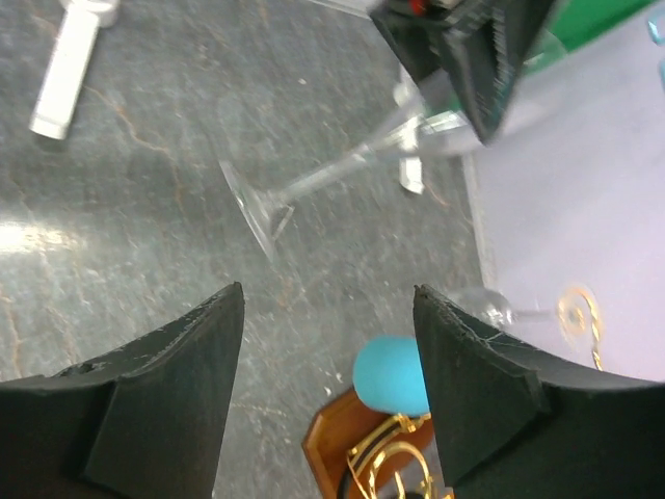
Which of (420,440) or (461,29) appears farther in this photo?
(420,440)

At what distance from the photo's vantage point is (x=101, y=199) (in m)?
0.444

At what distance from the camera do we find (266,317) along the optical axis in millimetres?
517

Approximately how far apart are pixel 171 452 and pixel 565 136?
0.696 m

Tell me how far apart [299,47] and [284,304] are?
394 millimetres

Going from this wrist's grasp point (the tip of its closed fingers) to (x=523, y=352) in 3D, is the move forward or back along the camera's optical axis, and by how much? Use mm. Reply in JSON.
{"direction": "back", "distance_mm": 63}

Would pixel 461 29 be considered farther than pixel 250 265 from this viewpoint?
No

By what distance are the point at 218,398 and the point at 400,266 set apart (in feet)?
1.797

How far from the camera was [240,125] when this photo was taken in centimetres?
54.7

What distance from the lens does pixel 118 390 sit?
0.201ft

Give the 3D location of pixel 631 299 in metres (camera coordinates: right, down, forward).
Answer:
(0.407, 0.067, 0.547)

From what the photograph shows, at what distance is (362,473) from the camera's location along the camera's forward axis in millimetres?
514

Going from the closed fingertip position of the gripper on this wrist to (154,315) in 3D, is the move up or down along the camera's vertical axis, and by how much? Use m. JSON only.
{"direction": "down", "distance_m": 0.055}

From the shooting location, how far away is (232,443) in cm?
46.6

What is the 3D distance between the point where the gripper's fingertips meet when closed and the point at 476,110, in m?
0.140

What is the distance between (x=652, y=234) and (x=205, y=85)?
0.618 m

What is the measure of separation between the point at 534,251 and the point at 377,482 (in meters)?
0.430

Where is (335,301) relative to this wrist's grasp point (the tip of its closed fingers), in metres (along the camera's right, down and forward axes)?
(0.006, 0.055, 0.423)

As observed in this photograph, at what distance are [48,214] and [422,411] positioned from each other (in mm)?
427

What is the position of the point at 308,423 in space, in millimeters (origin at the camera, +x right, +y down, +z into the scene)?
(-31, 222, 518)

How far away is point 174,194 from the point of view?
1.592 ft

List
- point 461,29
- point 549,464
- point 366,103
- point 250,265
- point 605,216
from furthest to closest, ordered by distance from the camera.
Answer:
point 366,103
point 605,216
point 250,265
point 461,29
point 549,464

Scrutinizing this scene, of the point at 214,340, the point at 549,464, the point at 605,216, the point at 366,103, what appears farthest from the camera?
the point at 366,103

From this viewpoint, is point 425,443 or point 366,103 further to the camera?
point 366,103

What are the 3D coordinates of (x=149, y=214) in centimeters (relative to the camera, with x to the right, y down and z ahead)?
(-21.2, -4.2, 46.7)

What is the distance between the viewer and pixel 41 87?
0.434m

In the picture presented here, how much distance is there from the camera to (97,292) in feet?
1.398
